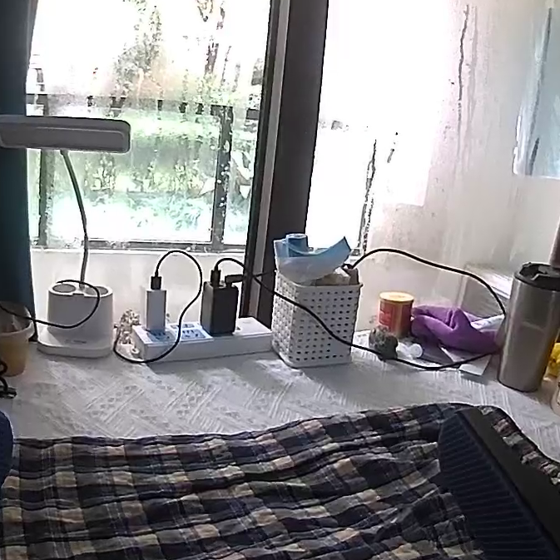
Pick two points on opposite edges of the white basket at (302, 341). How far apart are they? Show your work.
Physical size ≈ 11.1 cm
Opposite edges: (309, 366), (318, 286)
Apparent size = sqrt((318 - 309)^2 + (366 - 286)^2) = 81 px
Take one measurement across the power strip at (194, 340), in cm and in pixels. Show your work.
Physical size ≈ 19.4 cm
Opposite edges: (135, 345), (272, 334)
Apparent size = sqrt((272 - 135)^2 + (345 - 334)^2) = 137 px
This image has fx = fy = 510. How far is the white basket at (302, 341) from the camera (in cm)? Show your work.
Distance = focal length * physical size / apparent size = 510 * 11.1 / 81 = 69.9 cm
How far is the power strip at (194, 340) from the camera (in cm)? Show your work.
Distance = focal length * physical size / apparent size = 510 * 19.4 / 137 = 72.2 cm
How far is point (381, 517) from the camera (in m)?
0.378
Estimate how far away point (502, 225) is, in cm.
92.6
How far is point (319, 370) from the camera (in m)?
0.675
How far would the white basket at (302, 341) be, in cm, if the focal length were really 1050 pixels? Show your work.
Distance = focal length * physical size / apparent size = 1050 * 11.1 / 81 = 143.9 cm
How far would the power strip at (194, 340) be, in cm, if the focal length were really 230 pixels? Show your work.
Distance = focal length * physical size / apparent size = 230 * 19.4 / 137 = 32.6 cm
